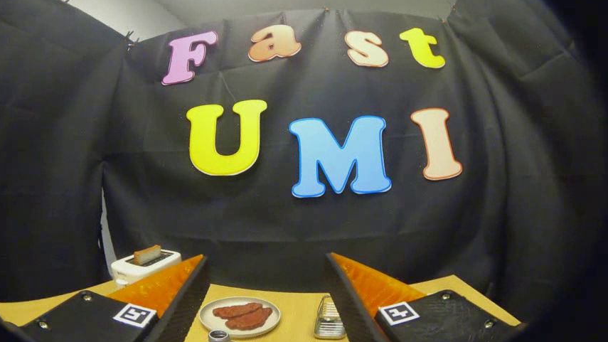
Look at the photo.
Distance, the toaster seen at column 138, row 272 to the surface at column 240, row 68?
88.5 centimeters
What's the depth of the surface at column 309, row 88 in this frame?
It's roughly 79.8 centimeters from the lens.
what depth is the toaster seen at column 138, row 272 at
Maybe 38.8 centimeters.
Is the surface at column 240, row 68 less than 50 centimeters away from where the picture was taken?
no
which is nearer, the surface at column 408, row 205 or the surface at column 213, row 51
Pretty sure it's the surface at column 408, row 205.
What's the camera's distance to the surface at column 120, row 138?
About 83.4 centimeters.
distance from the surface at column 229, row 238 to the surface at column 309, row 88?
Estimated: 67.1 centimeters.
